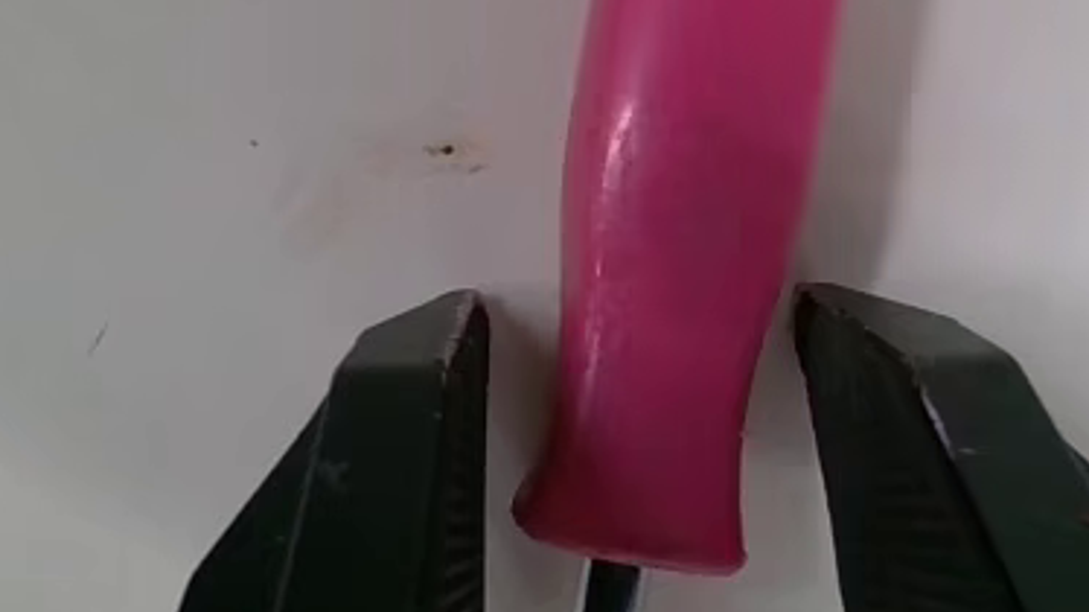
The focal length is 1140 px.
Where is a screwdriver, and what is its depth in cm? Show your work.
Pixel: (729, 30)
Endpoints: (565, 213), (789, 251)
Apparent span = √((789 − 565)² + (251 − 213)²) = 227 px
True span ≈ 1.9 cm
Distance = focal length × true span / apparent span = 1140 × 1.9 / 227 = 9.5 cm
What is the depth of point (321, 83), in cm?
10.1
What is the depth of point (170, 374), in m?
0.099
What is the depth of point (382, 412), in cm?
7.4
